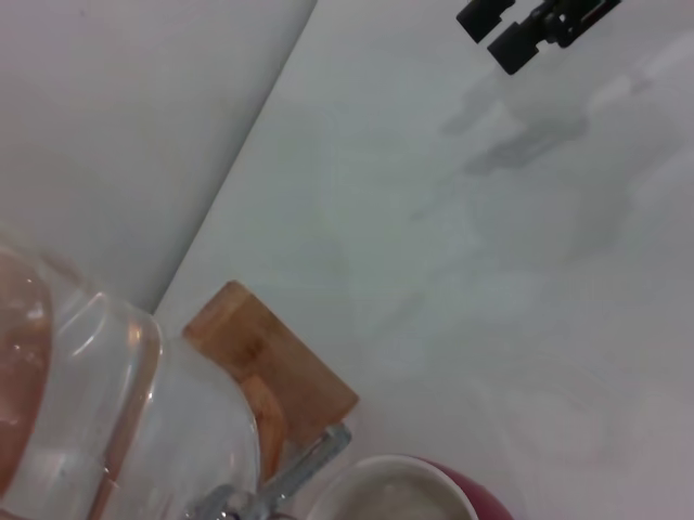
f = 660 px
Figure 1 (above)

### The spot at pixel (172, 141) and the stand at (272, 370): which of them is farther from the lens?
the spot at pixel (172, 141)

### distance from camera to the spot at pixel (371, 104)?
around 0.50 meters

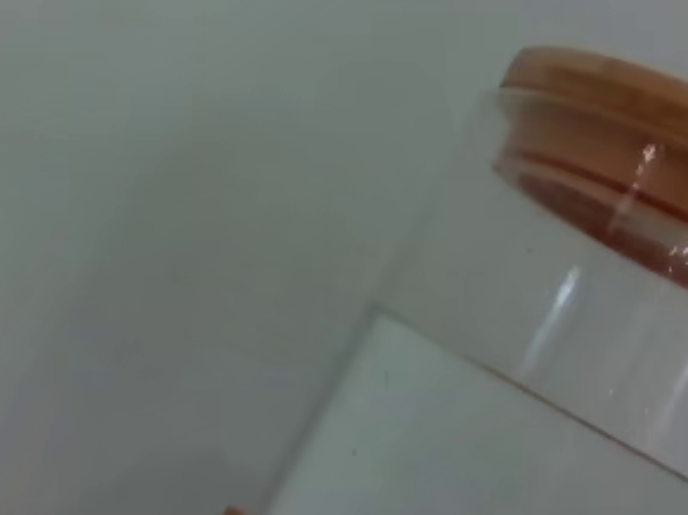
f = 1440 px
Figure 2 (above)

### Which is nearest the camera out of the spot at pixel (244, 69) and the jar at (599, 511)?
the jar at (599, 511)

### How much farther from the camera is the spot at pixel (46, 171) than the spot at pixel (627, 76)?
around 0.11 meters

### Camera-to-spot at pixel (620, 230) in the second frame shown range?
around 0.37 meters

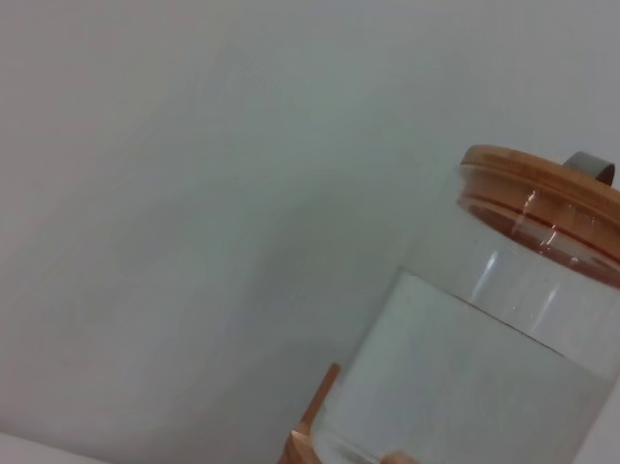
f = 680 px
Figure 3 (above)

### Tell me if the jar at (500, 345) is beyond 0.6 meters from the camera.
no

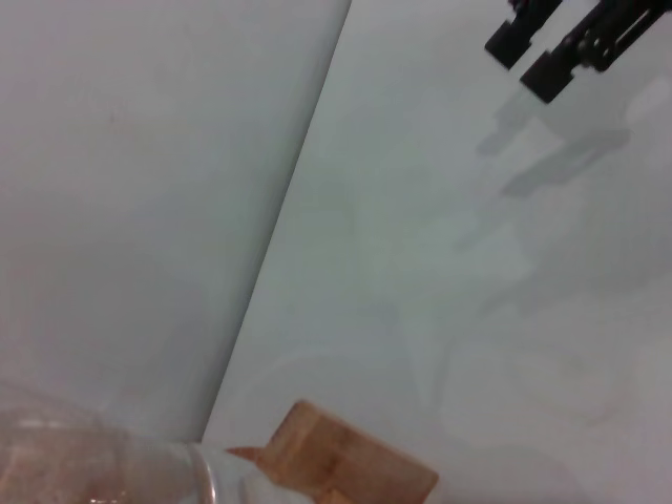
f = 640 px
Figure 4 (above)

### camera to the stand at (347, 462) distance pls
around 0.28 meters

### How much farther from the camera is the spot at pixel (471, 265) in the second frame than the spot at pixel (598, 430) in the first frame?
0.07 meters

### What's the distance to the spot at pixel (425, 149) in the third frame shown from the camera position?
around 0.52 meters

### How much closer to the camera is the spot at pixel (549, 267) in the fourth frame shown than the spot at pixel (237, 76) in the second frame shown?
0.12 meters

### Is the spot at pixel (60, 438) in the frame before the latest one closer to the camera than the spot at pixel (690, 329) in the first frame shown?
no

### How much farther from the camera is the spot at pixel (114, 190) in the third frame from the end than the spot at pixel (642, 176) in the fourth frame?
0.12 meters

